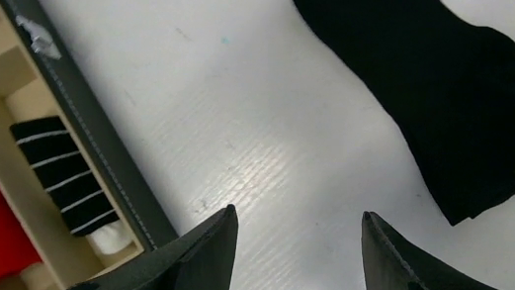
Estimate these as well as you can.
Could you tell me whether the sock @ (50, 150) would fit into a gap 7 cm wide? Write 1 for yes and 0 for no.
Answer: 1
Quick question, how long is the sock @ (50, 150)?
Answer: approximately 8.2 cm
Say the depth of the sock @ (50, 150).
Answer: approximately 25.3 cm
